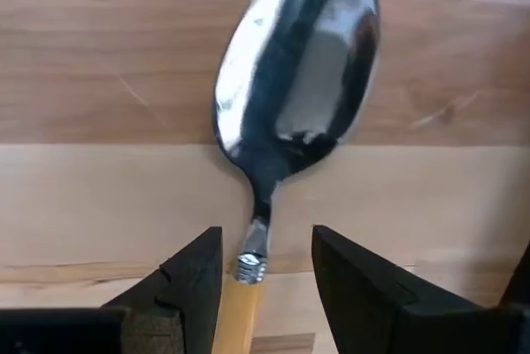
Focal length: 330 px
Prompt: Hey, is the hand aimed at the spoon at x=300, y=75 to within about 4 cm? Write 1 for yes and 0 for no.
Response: 0

